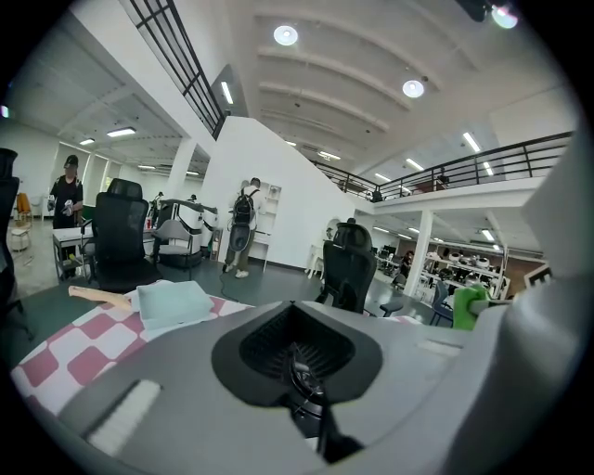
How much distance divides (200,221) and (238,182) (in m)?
1.346

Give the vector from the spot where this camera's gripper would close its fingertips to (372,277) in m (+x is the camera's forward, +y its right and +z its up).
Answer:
(0.592, 0.439, -0.188)

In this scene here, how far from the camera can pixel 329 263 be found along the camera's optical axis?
1.059m

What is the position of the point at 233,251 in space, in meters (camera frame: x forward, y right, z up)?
(2.323, -1.037, -0.297)

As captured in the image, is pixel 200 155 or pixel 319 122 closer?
pixel 200 155

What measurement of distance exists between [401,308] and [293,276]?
2274mm

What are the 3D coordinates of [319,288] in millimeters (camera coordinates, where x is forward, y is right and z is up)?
(2615, 527, -1046)

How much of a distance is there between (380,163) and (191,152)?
6883 millimetres

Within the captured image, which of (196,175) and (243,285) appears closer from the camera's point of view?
(243,285)

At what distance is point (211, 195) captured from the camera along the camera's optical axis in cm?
294.5

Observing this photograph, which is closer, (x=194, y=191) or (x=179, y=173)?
(x=179, y=173)

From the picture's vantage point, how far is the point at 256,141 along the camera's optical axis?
2.996m

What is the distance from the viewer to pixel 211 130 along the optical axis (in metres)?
2.808

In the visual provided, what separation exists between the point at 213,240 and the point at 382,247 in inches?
267.11

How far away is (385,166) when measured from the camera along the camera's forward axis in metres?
5.585

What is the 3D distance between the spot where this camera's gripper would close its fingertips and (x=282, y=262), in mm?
3203

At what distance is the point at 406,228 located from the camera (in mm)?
5164

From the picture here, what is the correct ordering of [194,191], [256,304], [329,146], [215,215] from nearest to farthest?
1. [256,304]
2. [215,215]
3. [194,191]
4. [329,146]

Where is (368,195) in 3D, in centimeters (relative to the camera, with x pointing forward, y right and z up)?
(515.8, 304.8, 161.3)

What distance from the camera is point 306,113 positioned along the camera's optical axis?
4.640 metres

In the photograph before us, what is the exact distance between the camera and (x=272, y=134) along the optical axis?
119.32 inches

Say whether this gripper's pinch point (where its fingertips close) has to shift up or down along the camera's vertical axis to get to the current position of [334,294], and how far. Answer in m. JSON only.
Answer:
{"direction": "down", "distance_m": 0.358}

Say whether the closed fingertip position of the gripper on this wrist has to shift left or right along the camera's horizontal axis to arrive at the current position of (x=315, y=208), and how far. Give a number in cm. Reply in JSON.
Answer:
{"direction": "right", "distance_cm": 52.7}

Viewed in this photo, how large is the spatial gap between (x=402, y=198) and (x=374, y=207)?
1327 millimetres

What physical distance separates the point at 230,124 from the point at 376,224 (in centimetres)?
651.5

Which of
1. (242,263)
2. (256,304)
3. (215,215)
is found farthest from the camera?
(215,215)

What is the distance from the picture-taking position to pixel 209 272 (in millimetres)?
2063
